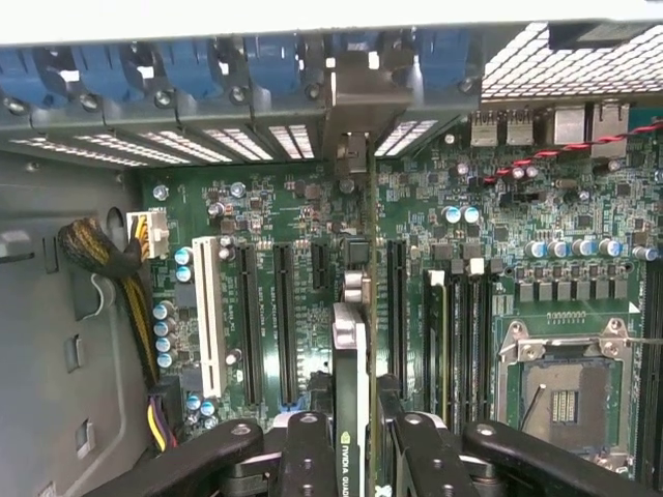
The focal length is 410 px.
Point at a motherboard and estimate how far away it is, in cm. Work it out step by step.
Location: (512, 274)
Edges: (152, 274), (645, 304)
Size in the image = √((645 − 152)² + (304 − 274)²) = 494 px
Real size ≈ 27.5 cm
Distance from the camera = focal length × real size ÷ size in the image = 410 × 27.5 ÷ 494 = 22.8 cm
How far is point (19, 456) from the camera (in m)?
0.139
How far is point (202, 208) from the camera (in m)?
0.222
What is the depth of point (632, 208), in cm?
22.1
